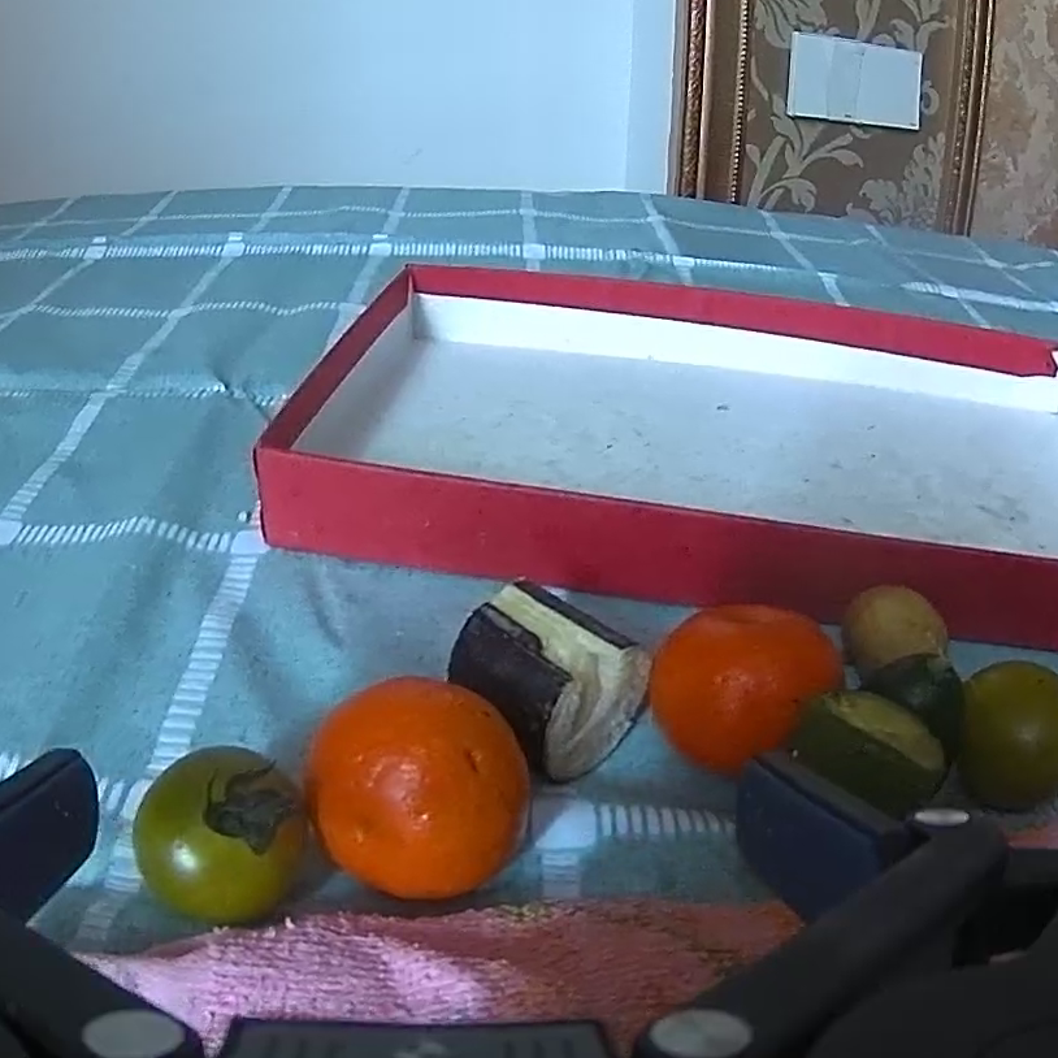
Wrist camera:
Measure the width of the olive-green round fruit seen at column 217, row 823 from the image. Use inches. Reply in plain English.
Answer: About 1.2 inches, judging by the image.
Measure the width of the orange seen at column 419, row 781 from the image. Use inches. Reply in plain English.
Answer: About 1.6 inches, judging by the image.
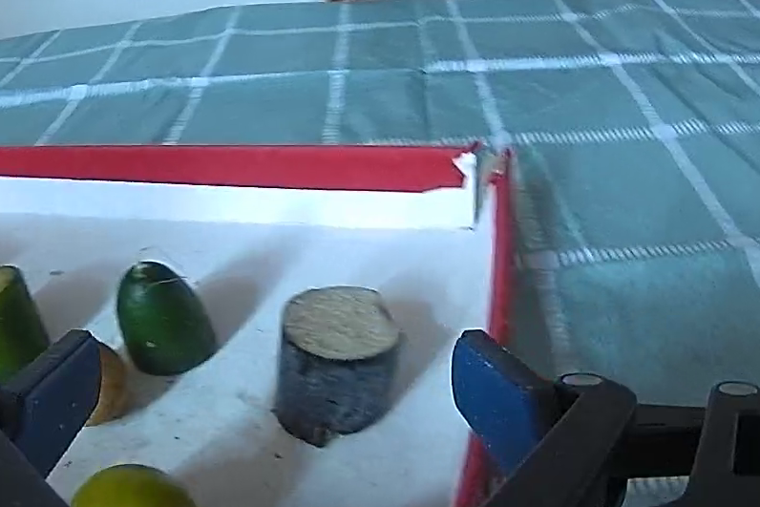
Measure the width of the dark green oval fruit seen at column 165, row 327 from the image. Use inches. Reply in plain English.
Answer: About 1.1 inches, judging by the image.
